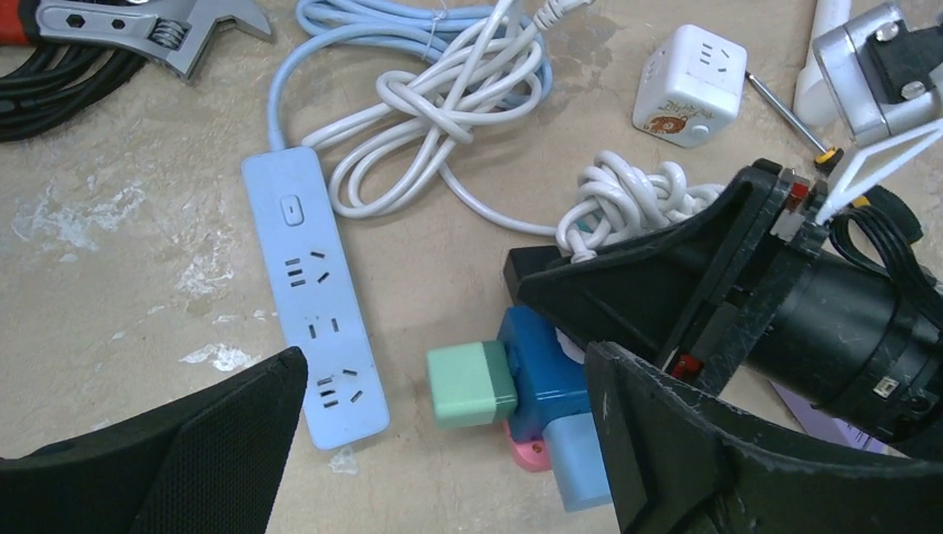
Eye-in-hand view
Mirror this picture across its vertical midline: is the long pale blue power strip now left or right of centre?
right
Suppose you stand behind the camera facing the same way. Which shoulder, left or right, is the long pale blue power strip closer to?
left
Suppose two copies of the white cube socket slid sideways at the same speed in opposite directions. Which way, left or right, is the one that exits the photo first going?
right
